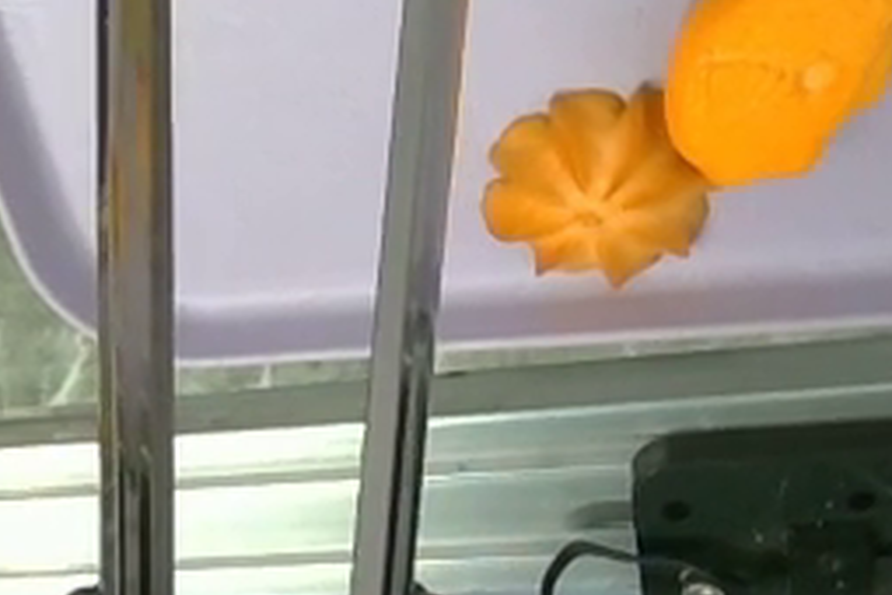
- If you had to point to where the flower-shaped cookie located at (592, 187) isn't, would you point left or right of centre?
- Left
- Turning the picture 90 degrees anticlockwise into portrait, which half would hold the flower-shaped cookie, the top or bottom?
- Top
